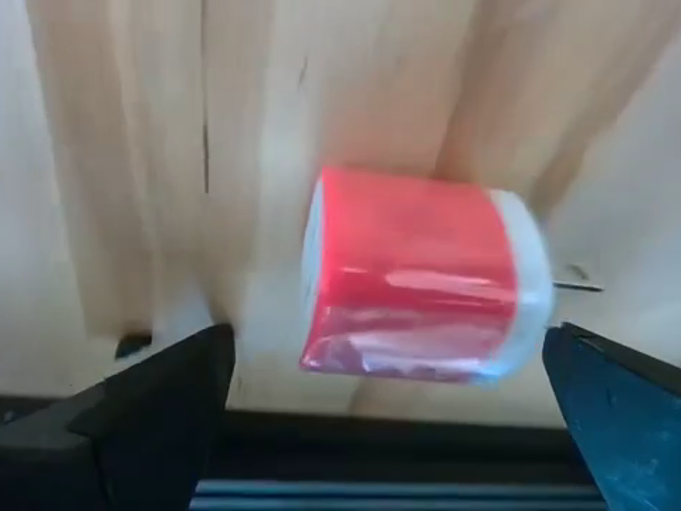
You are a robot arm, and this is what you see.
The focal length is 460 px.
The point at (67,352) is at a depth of 4 inches.
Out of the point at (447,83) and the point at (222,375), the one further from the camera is the point at (222,375).
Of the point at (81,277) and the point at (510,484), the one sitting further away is the point at (510,484).
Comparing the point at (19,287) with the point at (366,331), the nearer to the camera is the point at (366,331).
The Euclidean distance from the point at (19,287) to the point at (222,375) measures 2 inches.
